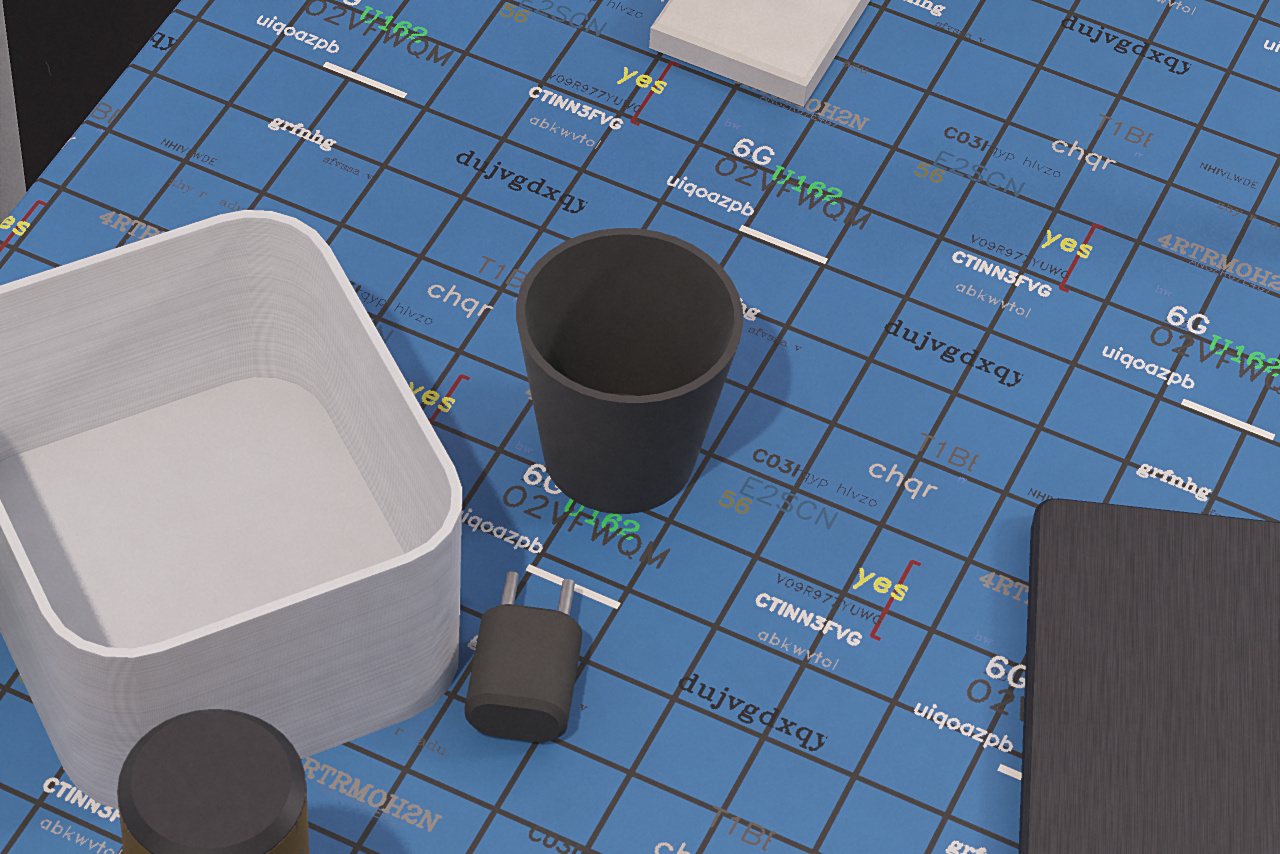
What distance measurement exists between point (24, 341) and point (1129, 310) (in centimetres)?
40.0

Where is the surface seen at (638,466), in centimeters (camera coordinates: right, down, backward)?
(-0.1, 1.3, -121.7)

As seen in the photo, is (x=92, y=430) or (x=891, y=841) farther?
(x=92, y=430)

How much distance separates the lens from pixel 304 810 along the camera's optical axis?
1.020m

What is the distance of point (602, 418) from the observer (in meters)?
1.190

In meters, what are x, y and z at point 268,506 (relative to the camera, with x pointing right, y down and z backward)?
(-0.127, 0.027, -1.237)

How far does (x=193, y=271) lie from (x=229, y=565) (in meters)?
0.100

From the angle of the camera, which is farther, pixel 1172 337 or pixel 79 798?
pixel 1172 337

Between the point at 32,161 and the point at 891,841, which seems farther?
the point at 32,161

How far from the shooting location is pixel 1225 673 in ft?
3.947

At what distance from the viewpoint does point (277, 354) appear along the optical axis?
1.261m

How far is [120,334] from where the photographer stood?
4.010 ft

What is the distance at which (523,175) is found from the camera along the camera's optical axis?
1.341 m

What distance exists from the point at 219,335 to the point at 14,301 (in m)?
0.087

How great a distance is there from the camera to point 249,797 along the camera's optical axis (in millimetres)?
1012

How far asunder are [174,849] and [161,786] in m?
0.020

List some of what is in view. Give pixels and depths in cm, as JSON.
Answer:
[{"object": "cup", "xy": [626, 345], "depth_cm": 125.8}, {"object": "plug", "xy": [524, 668], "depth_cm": 117.5}]

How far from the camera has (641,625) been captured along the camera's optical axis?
1218 mm
